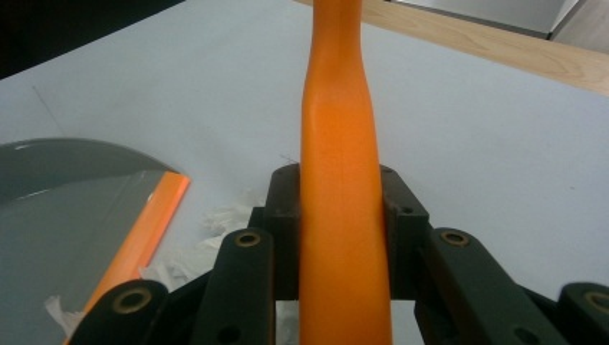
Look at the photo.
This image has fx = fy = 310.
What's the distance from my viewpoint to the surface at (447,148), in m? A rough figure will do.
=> Close to 0.21 m.
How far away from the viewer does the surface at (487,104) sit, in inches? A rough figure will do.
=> Somewhere near 9 in.
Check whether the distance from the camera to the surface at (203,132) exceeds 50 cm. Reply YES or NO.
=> NO
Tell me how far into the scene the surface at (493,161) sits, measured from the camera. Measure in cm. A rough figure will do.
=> Roughly 20 cm.
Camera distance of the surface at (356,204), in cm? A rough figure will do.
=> Roughly 8 cm.
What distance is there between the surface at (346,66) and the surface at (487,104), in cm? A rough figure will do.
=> Roughly 19 cm in a straight line.
